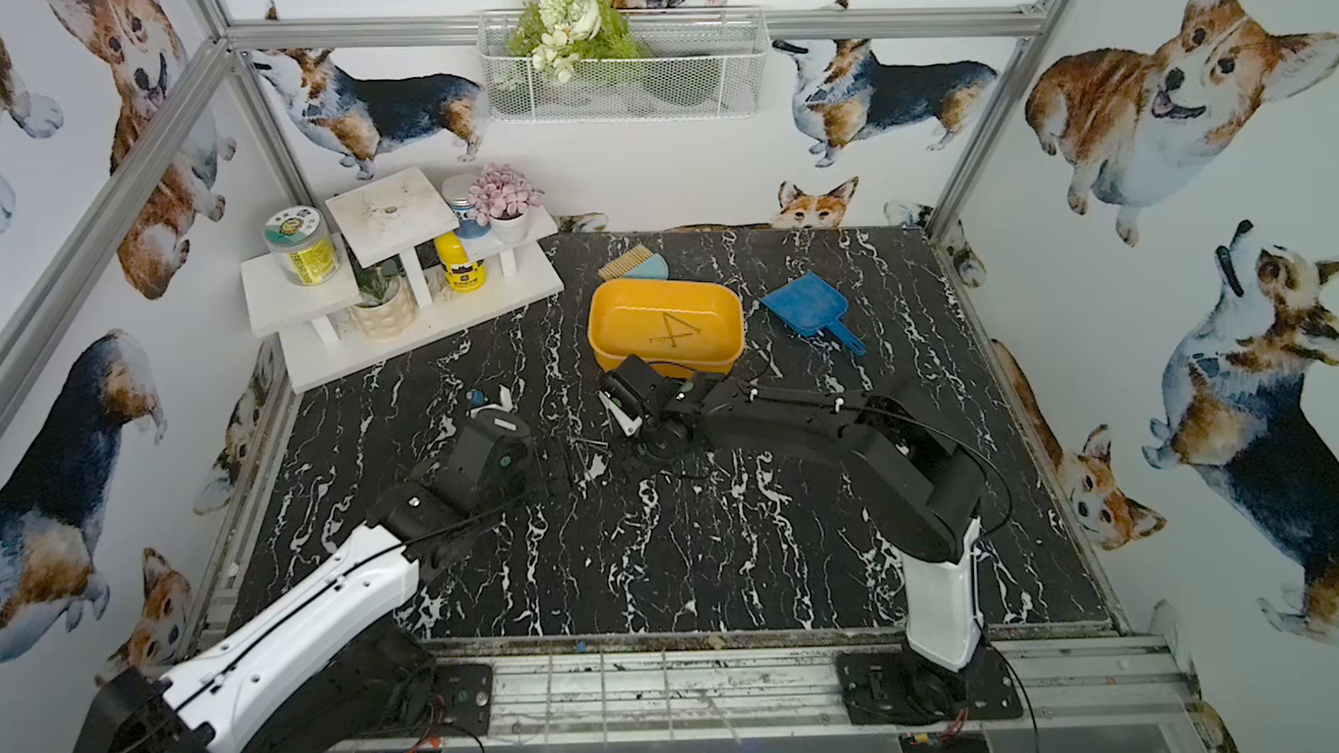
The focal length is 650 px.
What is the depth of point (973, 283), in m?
1.187
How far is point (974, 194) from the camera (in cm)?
118.1
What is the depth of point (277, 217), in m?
0.928
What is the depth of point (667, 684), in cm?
76.6
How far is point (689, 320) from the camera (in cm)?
111.0
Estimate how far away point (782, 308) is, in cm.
112.4
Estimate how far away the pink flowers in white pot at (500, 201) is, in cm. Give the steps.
Real span ≈ 9.4 cm
Edges: (473, 184), (527, 218)
Span in the image = √((527 - 473)² + (218 - 184)²) = 64 px
Depth = focal length · real span / span in the image = 650 · 9.4 / 64 = 95.5 cm
